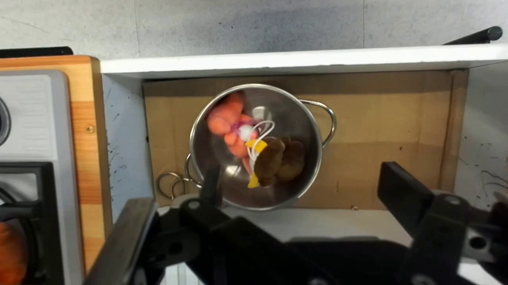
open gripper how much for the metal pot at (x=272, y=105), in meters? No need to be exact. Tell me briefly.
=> The metal pot at (x=272, y=105) is roughly 0.12 meters across.
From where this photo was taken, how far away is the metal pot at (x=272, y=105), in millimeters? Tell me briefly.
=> In this image, the depth of the metal pot at (x=272, y=105) is roughly 286 millimeters.
